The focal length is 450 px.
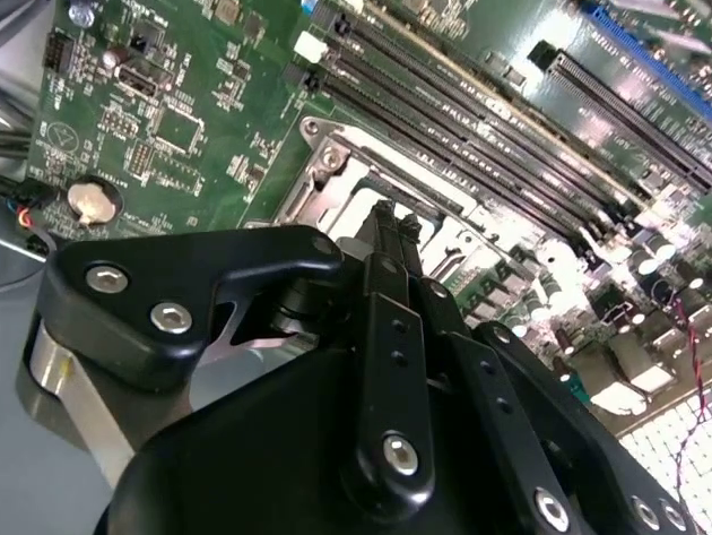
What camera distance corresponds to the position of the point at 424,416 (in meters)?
0.071

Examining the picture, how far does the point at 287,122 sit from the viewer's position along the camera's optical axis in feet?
0.573

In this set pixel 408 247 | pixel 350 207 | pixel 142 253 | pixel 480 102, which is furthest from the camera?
pixel 350 207

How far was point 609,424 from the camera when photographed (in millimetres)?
238

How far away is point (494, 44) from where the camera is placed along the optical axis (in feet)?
0.514

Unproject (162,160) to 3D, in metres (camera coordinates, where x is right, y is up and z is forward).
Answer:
(-0.081, 0.045, 0.186)

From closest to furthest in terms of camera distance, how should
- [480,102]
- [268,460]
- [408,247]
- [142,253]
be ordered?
[268,460]
[142,253]
[408,247]
[480,102]

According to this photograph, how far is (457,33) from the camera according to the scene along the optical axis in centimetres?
15.5

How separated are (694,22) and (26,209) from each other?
25.5 cm

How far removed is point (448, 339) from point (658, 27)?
0.441ft

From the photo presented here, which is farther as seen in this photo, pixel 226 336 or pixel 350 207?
pixel 350 207

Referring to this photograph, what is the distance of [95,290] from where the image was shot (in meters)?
0.069

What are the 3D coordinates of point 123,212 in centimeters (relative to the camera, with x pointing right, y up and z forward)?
(-10.5, 2.5, 20.1)

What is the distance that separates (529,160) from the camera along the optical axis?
7.09 inches

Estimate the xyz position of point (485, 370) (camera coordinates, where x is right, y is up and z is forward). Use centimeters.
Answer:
(2.7, -2.1, 9.2)

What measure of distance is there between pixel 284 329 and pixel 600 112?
138 mm

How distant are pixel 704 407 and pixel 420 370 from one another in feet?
0.629

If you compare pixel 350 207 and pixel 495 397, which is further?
pixel 350 207

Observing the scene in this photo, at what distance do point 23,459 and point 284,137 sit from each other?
0.265 metres

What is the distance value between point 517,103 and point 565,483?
0.131 m

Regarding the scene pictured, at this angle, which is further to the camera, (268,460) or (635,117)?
(635,117)

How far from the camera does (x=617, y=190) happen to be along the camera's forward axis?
0.597 feet

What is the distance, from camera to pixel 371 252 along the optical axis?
0.395ft
